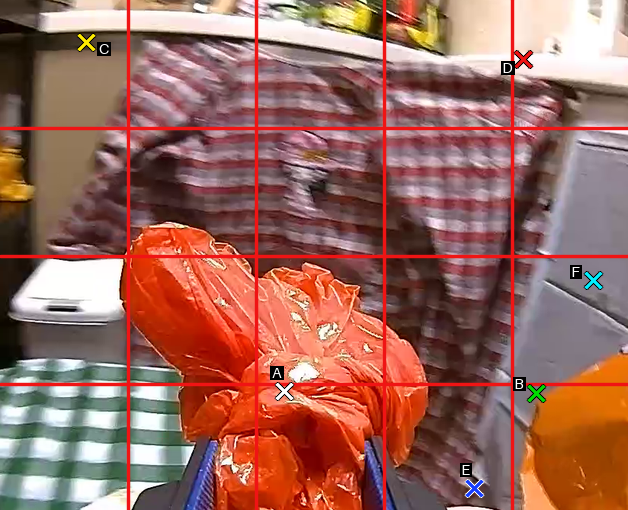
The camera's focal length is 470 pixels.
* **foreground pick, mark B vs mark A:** mark A
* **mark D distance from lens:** 652mm
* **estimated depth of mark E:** 664mm
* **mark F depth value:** 511mm
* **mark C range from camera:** 756mm
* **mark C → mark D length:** 765mm
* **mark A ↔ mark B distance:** 575mm
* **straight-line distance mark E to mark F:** 390mm
